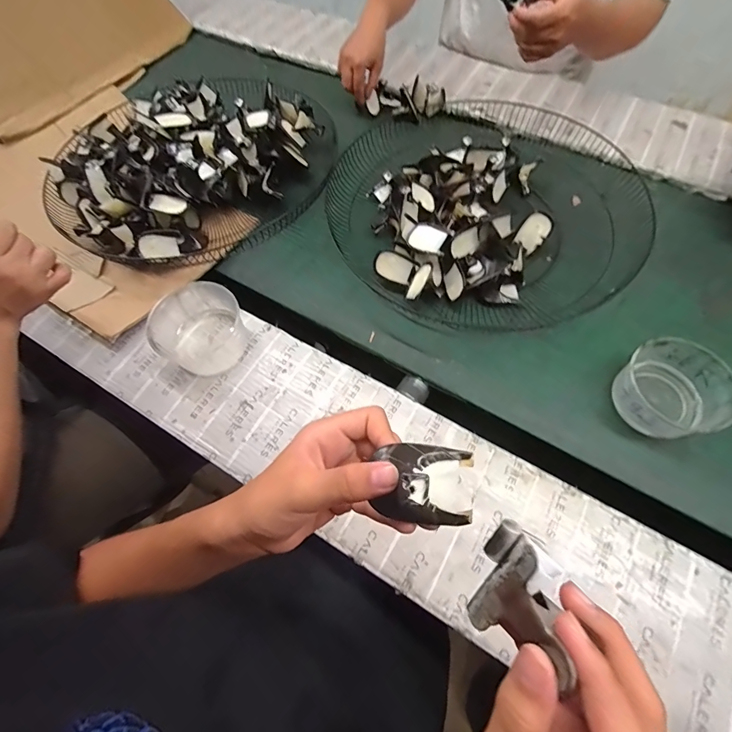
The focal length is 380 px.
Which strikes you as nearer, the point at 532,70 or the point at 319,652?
the point at 319,652

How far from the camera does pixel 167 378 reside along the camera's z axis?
1.743 feet

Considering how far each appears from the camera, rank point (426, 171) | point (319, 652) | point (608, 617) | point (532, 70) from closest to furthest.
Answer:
point (608, 617) → point (319, 652) → point (426, 171) → point (532, 70)

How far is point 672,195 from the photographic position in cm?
67.3

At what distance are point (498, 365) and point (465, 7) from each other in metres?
0.799

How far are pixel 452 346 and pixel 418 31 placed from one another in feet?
2.802

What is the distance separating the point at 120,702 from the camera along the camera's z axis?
0.227 meters

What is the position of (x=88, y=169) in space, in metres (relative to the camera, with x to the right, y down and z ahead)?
(-0.452, -0.321, 0.624)

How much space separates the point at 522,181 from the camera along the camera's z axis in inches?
26.36

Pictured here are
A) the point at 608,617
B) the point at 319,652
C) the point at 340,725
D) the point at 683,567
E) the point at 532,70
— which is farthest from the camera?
the point at 532,70

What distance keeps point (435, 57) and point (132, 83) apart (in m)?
0.728

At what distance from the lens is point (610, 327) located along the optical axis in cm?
54.8

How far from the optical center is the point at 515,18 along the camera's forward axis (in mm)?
577

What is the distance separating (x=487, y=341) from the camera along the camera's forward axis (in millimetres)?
556

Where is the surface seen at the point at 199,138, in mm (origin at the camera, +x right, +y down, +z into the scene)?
(-270, -369, 621)

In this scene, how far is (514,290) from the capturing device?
57.9cm

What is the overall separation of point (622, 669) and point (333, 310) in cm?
49.3

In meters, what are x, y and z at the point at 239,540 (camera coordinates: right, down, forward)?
(-0.084, 0.116, 0.255)

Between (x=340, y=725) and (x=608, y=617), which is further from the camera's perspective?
(x=340, y=725)

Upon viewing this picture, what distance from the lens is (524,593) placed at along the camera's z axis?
18.1 cm

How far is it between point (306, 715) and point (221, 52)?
1.284 metres

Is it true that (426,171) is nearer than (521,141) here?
Yes

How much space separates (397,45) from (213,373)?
874mm
